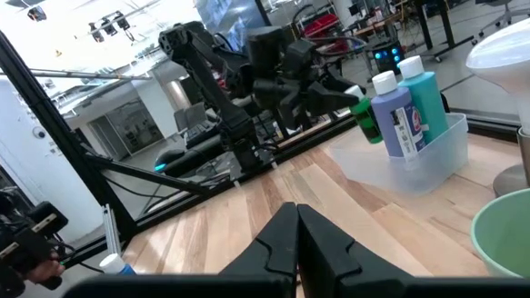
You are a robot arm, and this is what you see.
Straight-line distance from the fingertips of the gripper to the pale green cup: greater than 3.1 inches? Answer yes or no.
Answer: Yes.
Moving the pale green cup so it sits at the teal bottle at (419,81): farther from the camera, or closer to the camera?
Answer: farther
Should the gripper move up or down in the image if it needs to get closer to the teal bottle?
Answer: up
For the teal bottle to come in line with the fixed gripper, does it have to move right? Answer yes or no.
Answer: No.
